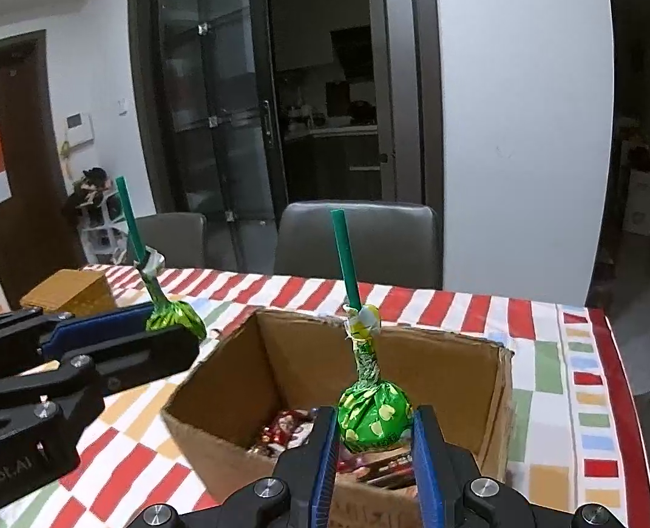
Give me the depth of the small wicker box at <68, 289>. Answer in a sentence.
The small wicker box at <68, 289> sits 26.4 inches from the camera.
Give me the depth of the spot at pixel <125, 500>. Answer in a sentence.
The spot at pixel <125, 500> sits 12.4 inches from the camera.
Give me the depth of the spot at pixel <343, 177>. Answer in a sentence.
The spot at pixel <343, 177> sits 141.9 inches from the camera.
Give me the depth of the spot at pixel <99, 213>. Answer in a sentence.
The spot at pixel <99, 213> sits 76.4 inches from the camera.
Give me the depth of the spot at pixel <485, 236>. Answer in a sentence.
The spot at pixel <485, 236> sits 50.5 inches from the camera.
Give me the depth of the spot at pixel <186, 285>. Answer in a sentence.
The spot at pixel <186, 285> sits 31.2 inches from the camera.
